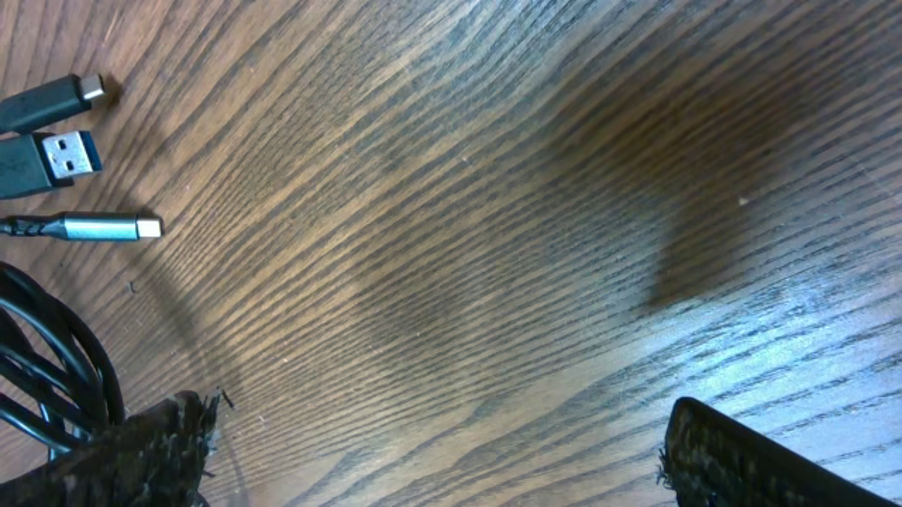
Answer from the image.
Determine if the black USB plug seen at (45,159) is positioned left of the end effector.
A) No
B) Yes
B
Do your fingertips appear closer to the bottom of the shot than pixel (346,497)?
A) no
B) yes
A
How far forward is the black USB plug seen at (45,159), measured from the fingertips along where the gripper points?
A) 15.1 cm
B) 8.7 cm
B
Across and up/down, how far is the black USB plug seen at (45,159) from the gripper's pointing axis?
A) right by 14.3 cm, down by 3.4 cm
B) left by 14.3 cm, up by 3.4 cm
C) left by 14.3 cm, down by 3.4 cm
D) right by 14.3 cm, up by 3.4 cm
B
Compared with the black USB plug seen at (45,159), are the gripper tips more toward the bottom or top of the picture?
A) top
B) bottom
B
